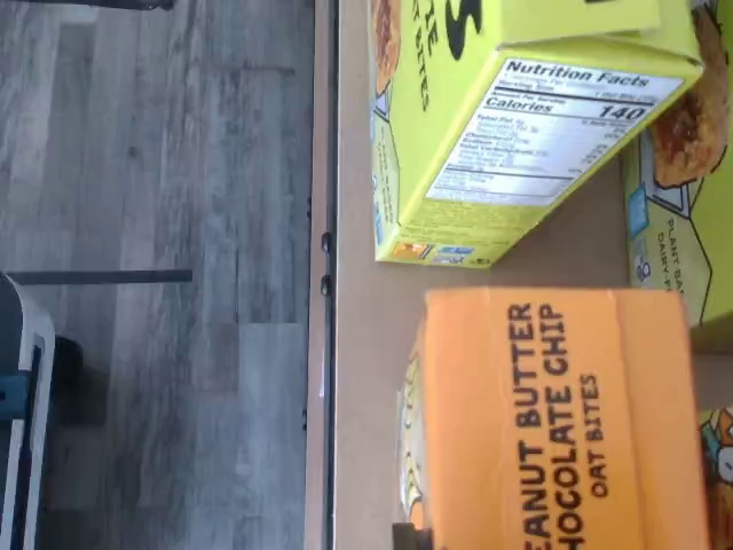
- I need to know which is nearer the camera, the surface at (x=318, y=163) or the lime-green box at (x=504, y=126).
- the lime-green box at (x=504, y=126)
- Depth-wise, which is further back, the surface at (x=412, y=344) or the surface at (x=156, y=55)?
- the surface at (x=156, y=55)
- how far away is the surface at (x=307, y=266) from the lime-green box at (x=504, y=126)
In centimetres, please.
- around 86.7 cm
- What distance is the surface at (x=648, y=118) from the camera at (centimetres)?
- around 16.9 cm
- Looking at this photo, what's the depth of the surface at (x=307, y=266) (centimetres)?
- around 103.0 cm
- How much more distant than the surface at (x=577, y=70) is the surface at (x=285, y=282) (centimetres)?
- around 87.0 cm
